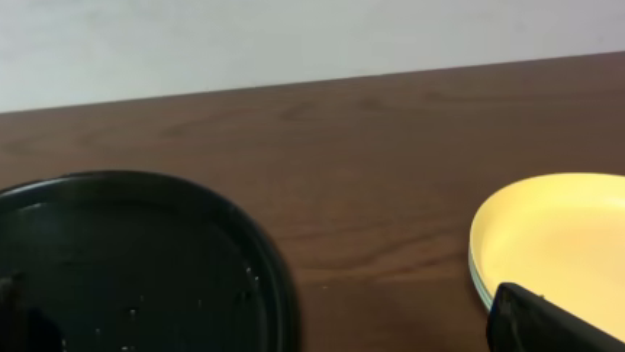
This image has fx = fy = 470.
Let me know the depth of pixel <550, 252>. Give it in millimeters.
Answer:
332 mm
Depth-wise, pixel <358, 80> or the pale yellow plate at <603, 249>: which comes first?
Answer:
the pale yellow plate at <603, 249>
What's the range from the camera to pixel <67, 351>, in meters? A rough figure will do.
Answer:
0.28 m
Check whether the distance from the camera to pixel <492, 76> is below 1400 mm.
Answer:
yes
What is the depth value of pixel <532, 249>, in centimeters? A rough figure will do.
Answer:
34 cm
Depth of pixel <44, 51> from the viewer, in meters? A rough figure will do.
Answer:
0.55 m
